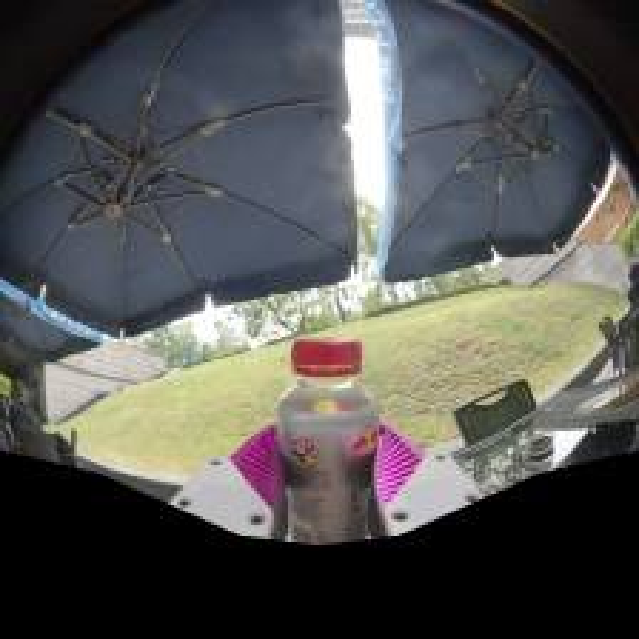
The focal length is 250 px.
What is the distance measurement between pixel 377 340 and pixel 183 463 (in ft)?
13.257

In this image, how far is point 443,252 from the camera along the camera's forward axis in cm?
197.7

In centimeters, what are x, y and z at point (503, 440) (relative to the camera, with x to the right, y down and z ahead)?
(63.3, 42.0, 59.6)

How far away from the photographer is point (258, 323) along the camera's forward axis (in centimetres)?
511.2

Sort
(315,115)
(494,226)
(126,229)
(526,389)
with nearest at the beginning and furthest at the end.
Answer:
(526,389), (315,115), (126,229), (494,226)

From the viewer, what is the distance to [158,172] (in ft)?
3.478

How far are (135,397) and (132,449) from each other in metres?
1.816

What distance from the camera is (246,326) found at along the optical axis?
16.700 ft

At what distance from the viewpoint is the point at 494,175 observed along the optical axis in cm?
133.5

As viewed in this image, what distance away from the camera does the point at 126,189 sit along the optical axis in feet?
3.291

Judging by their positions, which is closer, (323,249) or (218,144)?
(218,144)

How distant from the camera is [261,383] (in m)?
4.267

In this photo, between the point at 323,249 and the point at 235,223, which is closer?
the point at 235,223

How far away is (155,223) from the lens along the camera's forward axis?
1.362m

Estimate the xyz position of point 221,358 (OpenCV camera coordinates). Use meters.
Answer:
(-2.224, 0.877, 5.276)

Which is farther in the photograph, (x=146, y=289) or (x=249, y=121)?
(x=146, y=289)

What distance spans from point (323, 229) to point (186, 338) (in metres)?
4.643

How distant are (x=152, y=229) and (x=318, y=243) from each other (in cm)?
124.1

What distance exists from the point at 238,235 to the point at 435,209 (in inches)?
57.39

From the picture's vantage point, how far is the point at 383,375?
12.686 ft

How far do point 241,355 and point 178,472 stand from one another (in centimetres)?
302.3

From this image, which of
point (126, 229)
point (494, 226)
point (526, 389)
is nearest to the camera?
point (526, 389)

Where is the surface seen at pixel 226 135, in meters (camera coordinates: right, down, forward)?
(-0.502, -0.989, 0.995)
